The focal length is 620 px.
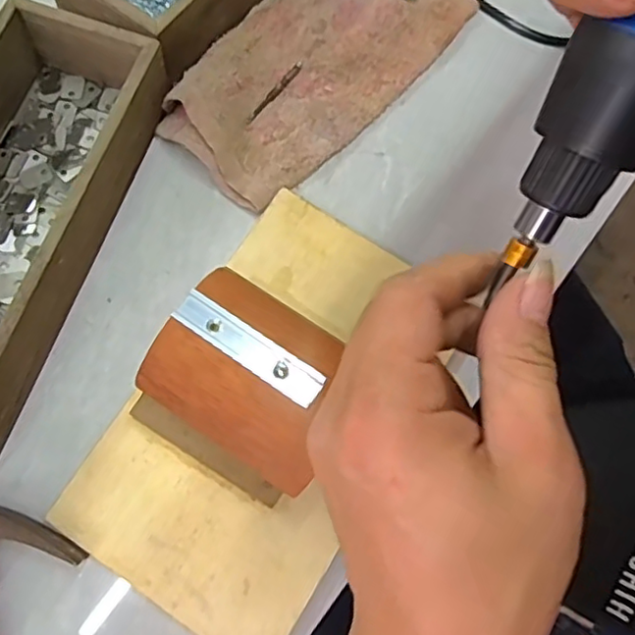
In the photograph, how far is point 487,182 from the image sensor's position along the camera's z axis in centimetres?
42.7

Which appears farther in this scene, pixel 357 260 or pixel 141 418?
pixel 357 260

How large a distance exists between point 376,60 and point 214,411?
28.7 centimetres

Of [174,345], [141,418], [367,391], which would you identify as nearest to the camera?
[367,391]

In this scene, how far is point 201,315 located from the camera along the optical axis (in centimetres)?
29.9

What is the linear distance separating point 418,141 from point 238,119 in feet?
0.408

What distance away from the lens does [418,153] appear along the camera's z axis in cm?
42.9

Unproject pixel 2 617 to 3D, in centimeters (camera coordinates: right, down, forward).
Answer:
(-16.9, 16.0, 32.2)

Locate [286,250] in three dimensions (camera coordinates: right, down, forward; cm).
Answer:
(-2.1, -4.3, 39.3)

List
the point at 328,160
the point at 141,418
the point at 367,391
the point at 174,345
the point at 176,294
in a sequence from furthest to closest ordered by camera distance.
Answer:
the point at 328,160
the point at 176,294
the point at 141,418
the point at 174,345
the point at 367,391

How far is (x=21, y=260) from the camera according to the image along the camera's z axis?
361 millimetres

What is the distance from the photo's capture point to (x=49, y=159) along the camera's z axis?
38.8 cm

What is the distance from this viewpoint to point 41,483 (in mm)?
343

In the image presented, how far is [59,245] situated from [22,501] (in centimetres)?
14.7

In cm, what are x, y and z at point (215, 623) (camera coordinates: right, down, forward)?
(-5.6, 16.2, 33.3)

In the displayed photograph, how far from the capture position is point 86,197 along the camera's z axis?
0.338 metres

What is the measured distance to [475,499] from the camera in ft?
0.569

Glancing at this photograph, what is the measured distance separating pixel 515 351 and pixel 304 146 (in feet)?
0.857

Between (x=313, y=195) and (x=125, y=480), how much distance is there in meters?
0.214

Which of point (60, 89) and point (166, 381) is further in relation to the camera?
point (60, 89)

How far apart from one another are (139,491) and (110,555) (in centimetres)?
3.6

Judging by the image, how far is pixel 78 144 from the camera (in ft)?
1.291

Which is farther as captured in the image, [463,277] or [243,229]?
[243,229]
